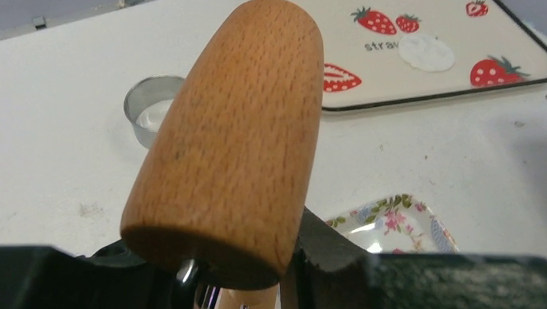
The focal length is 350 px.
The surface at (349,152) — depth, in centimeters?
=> 35.0
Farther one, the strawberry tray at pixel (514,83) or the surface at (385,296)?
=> strawberry tray at pixel (514,83)
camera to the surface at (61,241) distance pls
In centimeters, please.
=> 27.3
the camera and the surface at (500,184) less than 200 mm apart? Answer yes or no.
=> No.
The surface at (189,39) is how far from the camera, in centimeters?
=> 41.8
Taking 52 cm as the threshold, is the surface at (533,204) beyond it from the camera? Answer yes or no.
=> No.
